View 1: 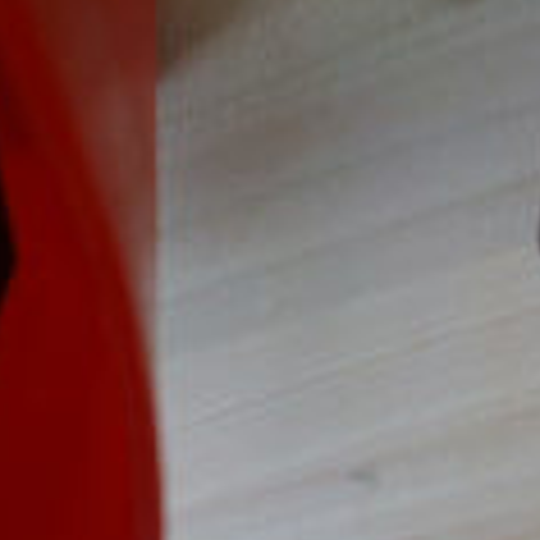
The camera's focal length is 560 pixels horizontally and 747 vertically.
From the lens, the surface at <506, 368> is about 12.9 cm away.
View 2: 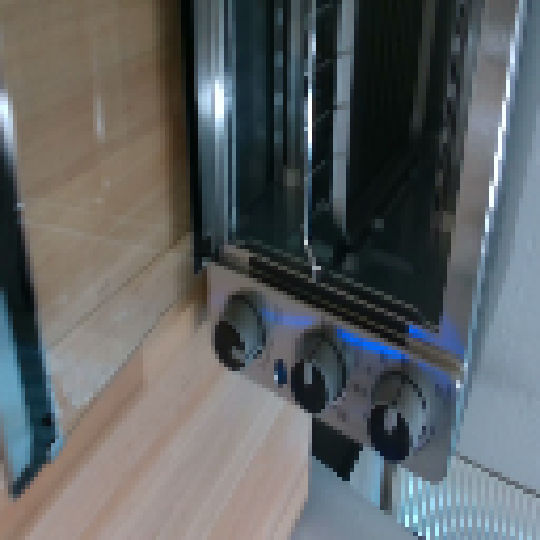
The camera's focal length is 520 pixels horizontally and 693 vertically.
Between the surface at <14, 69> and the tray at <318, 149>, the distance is 18.8 cm.
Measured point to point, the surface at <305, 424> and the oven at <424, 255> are 37.0 cm apart.
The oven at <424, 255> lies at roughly 38.9 cm from the camera.
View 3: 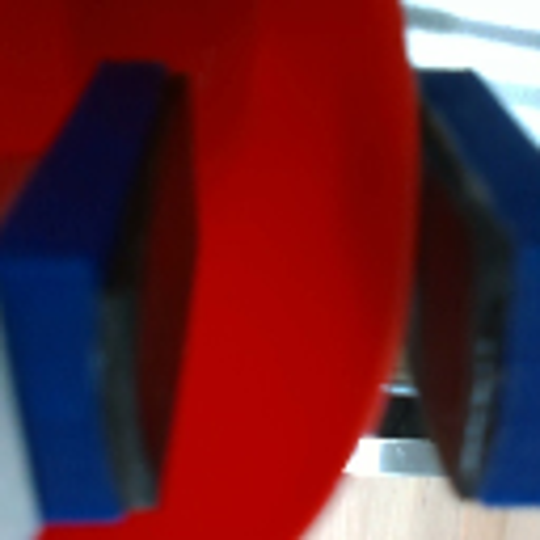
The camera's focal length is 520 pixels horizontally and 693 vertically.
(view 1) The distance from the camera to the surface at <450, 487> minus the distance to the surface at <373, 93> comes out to 3.9 cm.
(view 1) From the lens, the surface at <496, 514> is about 14.8 cm away.
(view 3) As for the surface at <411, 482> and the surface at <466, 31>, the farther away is the surface at <411, 482>.
